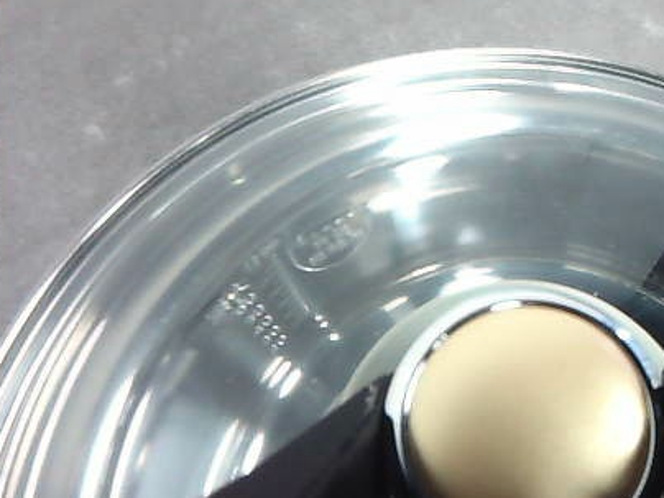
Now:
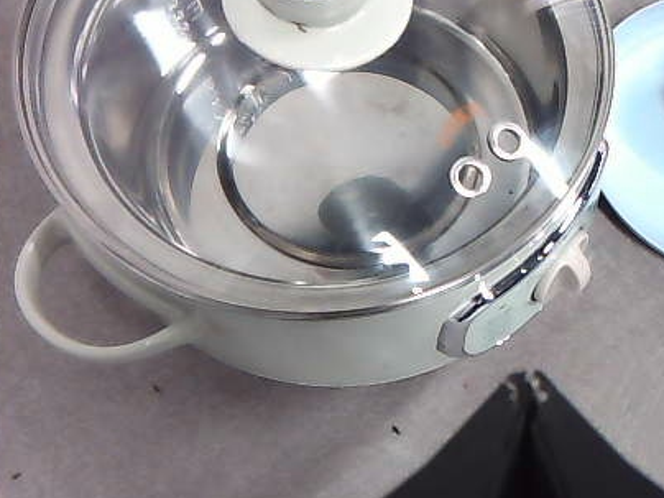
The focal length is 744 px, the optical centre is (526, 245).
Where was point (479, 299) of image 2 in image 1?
out of view
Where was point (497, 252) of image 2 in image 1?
out of view
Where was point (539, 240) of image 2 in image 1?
out of view
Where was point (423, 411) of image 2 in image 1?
out of view
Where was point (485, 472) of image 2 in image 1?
on the gripper
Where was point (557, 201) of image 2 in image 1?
out of view
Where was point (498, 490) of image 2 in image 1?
on the gripper
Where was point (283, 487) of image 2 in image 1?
out of view
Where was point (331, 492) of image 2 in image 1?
out of view
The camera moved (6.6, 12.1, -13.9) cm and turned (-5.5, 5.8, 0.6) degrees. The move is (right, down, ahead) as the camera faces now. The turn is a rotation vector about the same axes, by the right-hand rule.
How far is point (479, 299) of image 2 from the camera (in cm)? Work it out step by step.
Same point in image 1: out of view, so can't triangulate
Depth ≈ 30.3 cm
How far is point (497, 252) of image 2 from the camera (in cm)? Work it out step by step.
Same point in image 1: out of view, so can't triangulate
Depth ≈ 29.3 cm
